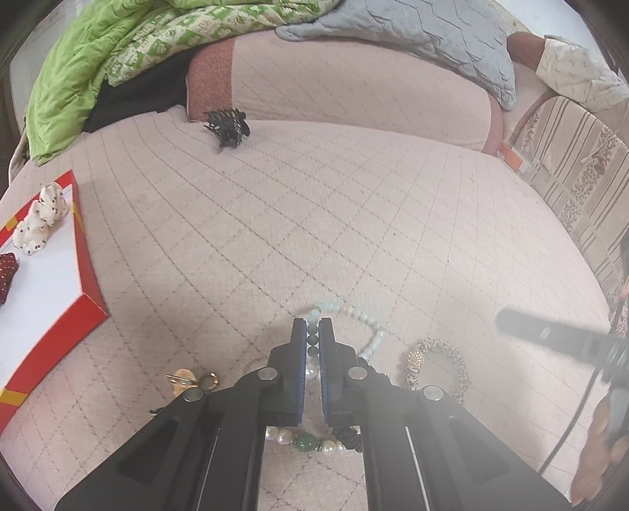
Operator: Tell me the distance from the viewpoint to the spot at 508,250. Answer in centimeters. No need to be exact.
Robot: 25 cm.
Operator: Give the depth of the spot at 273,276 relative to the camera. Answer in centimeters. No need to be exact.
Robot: 18 cm.
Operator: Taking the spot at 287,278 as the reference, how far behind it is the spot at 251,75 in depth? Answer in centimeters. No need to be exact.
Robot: 16 cm.
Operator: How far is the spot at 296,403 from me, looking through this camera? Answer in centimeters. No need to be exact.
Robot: 7 cm.
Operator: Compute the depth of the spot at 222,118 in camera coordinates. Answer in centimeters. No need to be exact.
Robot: 28 cm.
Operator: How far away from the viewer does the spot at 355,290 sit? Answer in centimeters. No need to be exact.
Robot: 18 cm.
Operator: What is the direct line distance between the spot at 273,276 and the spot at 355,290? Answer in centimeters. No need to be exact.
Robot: 6 cm.
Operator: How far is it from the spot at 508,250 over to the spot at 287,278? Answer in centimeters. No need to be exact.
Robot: 29 cm.
